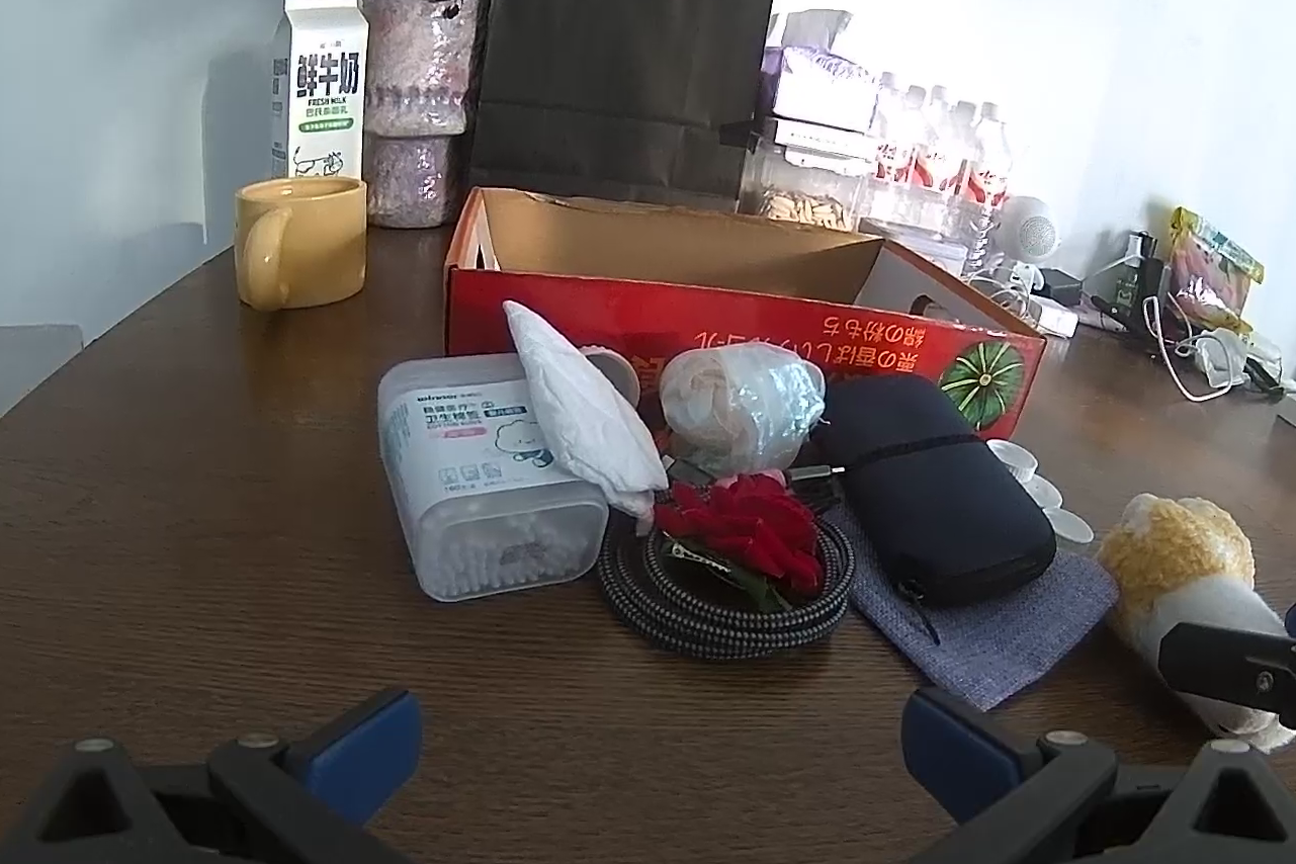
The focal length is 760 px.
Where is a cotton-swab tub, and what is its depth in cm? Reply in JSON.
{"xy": [487, 481], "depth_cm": 23.0}
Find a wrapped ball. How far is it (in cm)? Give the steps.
Location: (740, 405)
Opposite edges: (666, 420), (823, 398)
Size in pixels = √((823 − 666)² + (420 − 398)²) = 159 px
Actual size ≈ 6.8 cm
Depth = focal length × actual size / size in pixels = 760 × 6.8 / 159 = 32.5 cm
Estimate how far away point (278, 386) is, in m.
0.358
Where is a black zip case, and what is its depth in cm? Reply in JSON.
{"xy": [935, 492], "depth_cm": 28.8}
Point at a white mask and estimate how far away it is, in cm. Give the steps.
Location: (582, 416)
Opposite edges: (513, 341), (654, 502)
Size in pixels = √((654 − 513)² + (502 − 341)²) = 214 px
Actual size ≈ 7.7 cm
Depth = focal length × actual size / size in pixels = 760 × 7.7 / 214 = 27.3 cm
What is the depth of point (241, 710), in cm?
18.9
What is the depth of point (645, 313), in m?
0.342
